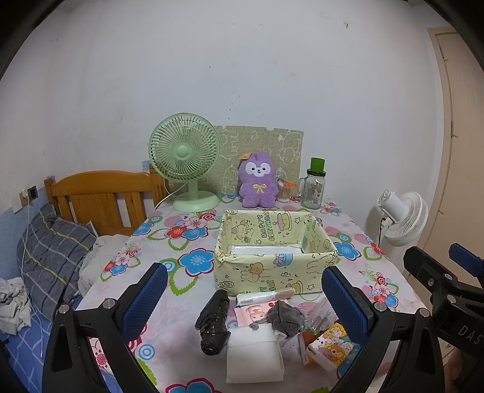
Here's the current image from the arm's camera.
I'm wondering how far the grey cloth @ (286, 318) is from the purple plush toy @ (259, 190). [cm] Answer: 47.9 cm.
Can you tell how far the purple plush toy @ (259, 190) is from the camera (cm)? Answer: 64.1 cm.
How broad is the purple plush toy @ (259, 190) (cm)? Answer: 12.5 cm.
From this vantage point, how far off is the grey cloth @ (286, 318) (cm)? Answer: 21.1 cm.
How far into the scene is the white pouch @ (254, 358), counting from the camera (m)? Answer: 0.179 m.
